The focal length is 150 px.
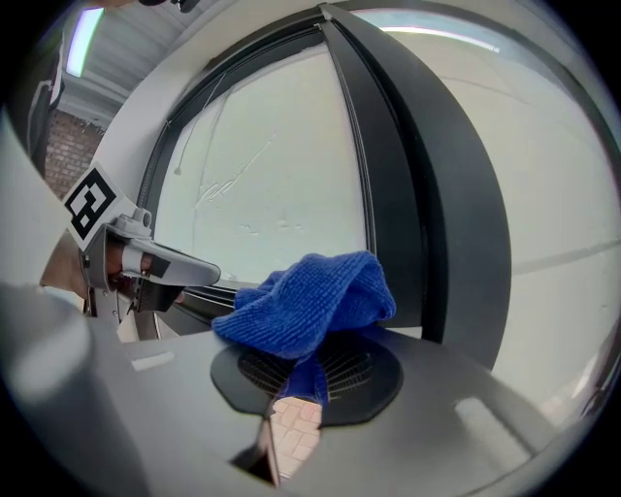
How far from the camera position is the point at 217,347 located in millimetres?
53

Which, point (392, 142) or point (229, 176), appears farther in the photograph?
point (229, 176)

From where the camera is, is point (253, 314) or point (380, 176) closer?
point (253, 314)

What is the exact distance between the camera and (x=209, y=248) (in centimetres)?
28.7

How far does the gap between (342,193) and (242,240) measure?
18.9 cm

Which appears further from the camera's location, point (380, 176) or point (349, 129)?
point (349, 129)

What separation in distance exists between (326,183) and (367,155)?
9.3cm

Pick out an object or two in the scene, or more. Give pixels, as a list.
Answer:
- cloth [311,300]

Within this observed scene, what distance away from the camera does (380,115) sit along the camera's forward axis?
0.104 metres

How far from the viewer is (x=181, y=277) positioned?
0.121 m

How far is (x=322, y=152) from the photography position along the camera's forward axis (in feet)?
0.699

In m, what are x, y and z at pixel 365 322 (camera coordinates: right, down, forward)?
(0.031, 0.045, 0.077)

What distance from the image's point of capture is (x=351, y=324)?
0.077 metres

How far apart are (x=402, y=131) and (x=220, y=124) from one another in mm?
519

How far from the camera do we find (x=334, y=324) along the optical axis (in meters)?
0.076

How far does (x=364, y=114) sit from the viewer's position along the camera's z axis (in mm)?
116

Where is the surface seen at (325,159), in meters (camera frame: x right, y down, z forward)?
(0.022, -0.135, 0.211)

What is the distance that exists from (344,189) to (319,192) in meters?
0.037
